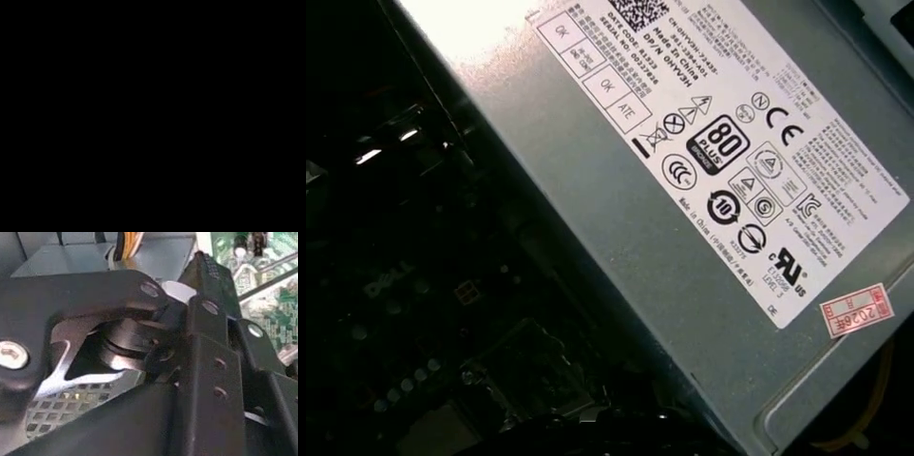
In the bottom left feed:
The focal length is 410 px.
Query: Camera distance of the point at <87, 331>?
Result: 10.1 cm.
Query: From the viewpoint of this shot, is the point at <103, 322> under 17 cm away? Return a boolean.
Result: True
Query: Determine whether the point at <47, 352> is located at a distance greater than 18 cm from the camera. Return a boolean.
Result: False
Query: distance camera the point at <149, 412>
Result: 8.4 cm.
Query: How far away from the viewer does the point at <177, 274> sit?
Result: 17.1 cm.
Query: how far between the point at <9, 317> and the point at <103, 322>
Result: 3.4 cm.
